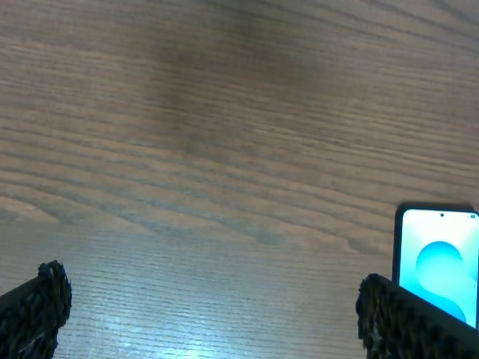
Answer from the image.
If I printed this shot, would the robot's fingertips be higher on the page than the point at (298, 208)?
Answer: no
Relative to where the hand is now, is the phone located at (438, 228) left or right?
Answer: right
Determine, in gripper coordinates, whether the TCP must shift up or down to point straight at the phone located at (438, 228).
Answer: down
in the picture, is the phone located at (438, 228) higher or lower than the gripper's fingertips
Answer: higher
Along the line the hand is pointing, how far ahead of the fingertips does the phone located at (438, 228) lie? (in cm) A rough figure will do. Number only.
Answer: 16
